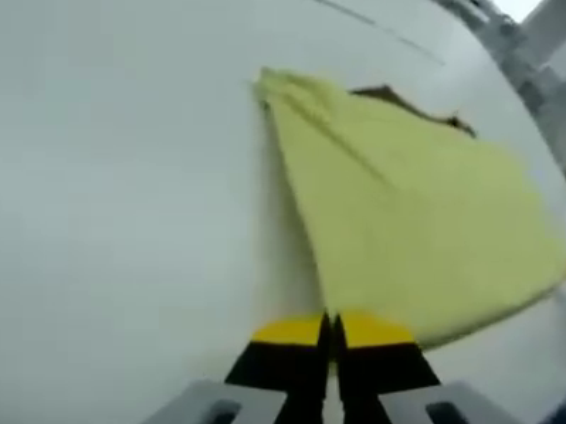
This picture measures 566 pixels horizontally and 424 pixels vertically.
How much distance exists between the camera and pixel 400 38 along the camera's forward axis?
0.405 meters

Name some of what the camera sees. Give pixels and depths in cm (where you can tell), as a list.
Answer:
- folded yellow garment [424,221]: 18.5 cm
- white counter [63,179]

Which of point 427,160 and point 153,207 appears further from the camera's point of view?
point 427,160

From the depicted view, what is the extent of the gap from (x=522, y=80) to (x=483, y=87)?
3.151m

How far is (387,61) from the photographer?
33.3 centimetres

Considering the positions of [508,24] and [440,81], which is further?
[508,24]

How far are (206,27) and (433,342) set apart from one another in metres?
0.301

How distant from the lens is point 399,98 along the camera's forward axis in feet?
0.907

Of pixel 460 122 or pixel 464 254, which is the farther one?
pixel 460 122

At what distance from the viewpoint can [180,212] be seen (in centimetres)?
15.0

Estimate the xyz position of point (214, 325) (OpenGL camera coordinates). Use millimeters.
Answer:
(-33, -53, -131)

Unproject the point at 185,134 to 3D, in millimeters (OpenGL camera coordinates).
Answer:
(-60, 46, -172)

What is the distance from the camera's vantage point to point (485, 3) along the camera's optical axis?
276.7 centimetres

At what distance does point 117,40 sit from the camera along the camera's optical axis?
0.600ft

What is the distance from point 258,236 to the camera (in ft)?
0.529

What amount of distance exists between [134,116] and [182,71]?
5.6 centimetres

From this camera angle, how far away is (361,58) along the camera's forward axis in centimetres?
30.4

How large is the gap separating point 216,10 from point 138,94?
0.479 feet
